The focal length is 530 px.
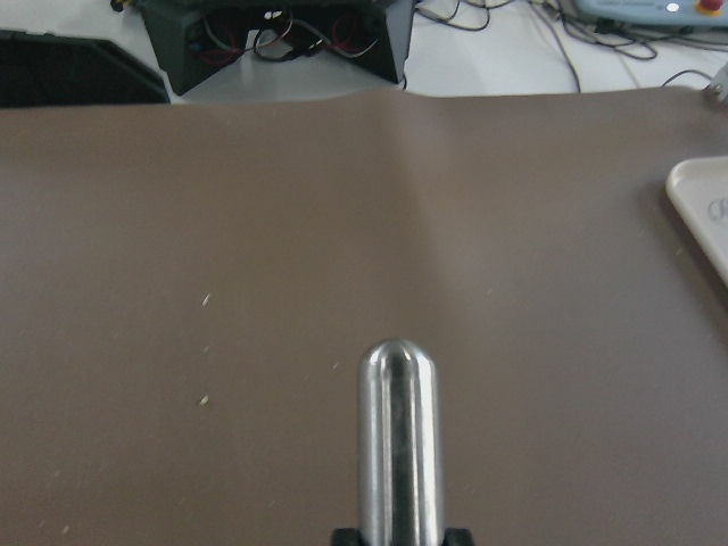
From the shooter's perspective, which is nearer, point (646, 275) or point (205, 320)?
point (205, 320)

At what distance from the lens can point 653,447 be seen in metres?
0.250

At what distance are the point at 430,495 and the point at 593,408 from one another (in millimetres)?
160

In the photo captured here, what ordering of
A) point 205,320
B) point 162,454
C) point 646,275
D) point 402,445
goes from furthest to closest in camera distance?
1. point 646,275
2. point 205,320
3. point 162,454
4. point 402,445

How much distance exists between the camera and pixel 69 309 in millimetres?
258

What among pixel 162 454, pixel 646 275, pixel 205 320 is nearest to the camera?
pixel 162 454

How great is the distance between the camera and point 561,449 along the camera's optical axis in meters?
0.245

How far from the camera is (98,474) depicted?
229mm

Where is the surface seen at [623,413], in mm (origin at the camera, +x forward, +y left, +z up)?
(256, -126, -67)

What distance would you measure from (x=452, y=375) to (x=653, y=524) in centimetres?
10.9

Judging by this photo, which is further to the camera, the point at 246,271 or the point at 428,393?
the point at 246,271

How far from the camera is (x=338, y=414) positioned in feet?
0.799

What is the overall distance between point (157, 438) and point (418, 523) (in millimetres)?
154

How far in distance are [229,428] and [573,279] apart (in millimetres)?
201

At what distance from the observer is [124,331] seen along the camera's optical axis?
254 millimetres

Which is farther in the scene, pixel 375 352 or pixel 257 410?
pixel 257 410

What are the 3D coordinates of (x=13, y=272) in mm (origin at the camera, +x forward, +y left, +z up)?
(266, 177, 2)

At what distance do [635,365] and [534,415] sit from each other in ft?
0.212

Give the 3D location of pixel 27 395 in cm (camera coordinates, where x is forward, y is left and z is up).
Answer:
(24.0, 15.4, -5.4)

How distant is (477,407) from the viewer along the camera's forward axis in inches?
9.91

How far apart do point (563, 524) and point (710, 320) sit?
148 mm

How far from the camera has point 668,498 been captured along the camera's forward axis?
0.240m

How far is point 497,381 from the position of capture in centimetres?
25.9
